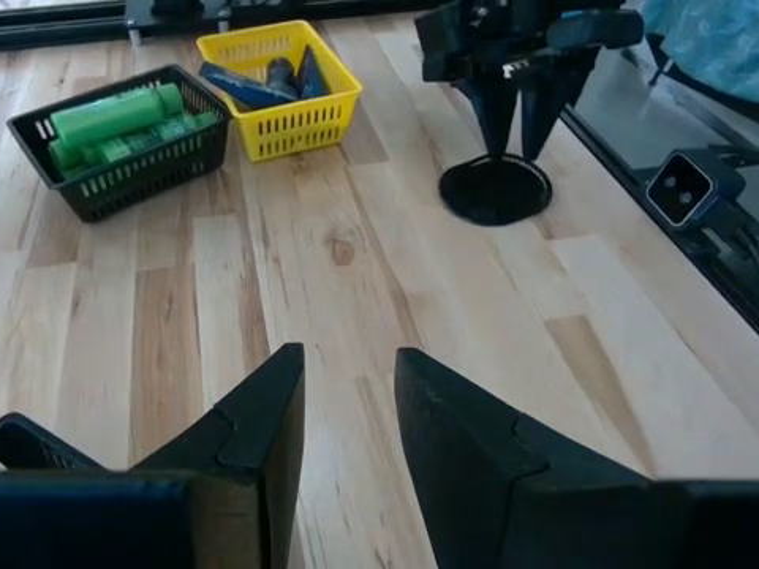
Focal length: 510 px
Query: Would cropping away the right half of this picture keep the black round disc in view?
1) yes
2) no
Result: 2
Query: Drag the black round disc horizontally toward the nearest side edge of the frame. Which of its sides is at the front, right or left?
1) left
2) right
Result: 2
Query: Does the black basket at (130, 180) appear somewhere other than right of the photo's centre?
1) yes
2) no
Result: 1
